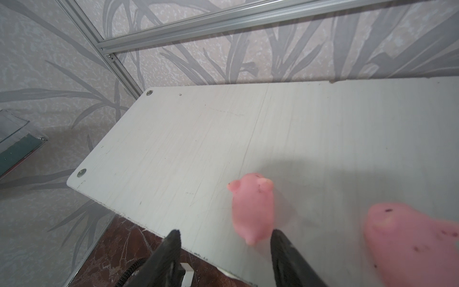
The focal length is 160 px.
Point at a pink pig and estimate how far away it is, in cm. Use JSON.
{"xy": [251, 189], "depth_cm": 11.4}
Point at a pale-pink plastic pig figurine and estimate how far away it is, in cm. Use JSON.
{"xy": [410, 241], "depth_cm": 7.6}
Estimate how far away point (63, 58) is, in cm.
48.7
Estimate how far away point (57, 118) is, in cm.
49.3
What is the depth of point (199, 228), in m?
0.133
